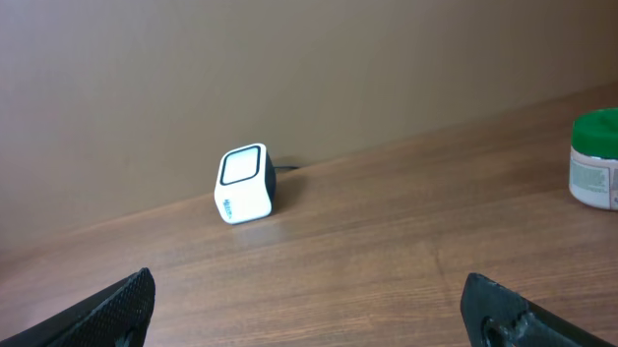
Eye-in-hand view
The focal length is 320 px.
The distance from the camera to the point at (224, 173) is 553 millimetres.
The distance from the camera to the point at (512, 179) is 408 millimetres.
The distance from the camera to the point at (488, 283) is 83 millimetres.
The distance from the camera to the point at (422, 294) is 302 millimetres.
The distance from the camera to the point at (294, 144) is 636 millimetres.
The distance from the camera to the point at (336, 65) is 563 millimetres.
